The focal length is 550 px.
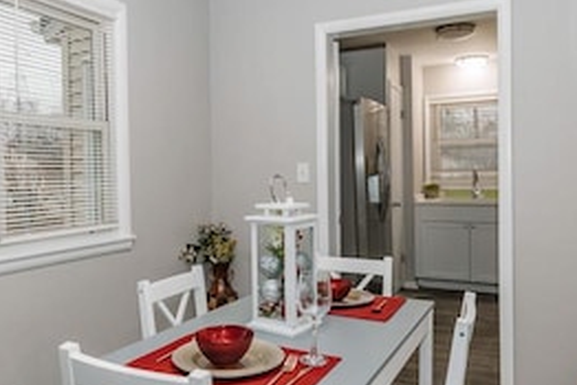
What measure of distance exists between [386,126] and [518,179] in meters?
2.29

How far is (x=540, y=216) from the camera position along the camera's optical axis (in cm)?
287

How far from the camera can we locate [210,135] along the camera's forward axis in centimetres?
355

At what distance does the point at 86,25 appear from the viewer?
8.65 feet

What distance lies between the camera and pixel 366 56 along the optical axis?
196 inches

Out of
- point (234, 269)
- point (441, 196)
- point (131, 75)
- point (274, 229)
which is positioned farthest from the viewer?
point (441, 196)

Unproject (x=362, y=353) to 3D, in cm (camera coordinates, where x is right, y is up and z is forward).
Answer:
(19, -44, 156)

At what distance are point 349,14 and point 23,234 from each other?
2.12 m

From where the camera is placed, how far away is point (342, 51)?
5132mm

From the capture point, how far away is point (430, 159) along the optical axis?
6294 mm

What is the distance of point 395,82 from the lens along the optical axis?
552 cm

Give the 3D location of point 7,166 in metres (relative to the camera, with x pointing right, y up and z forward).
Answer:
(-1.17, 0.11, 2.20)

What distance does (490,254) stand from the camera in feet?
18.1

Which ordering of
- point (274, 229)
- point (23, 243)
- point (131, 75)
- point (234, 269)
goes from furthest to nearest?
point (234, 269), point (131, 75), point (23, 243), point (274, 229)

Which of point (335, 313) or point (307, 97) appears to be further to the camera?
point (307, 97)

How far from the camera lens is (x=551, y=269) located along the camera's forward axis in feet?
9.37

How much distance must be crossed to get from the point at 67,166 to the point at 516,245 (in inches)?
88.7

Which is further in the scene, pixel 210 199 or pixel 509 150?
pixel 210 199

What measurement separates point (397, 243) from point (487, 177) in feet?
4.60

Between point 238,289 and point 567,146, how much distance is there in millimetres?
2028

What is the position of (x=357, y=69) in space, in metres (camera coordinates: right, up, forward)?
(0.59, 1.11, 5.02)

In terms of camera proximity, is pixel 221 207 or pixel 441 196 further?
pixel 441 196

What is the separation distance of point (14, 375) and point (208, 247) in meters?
1.34
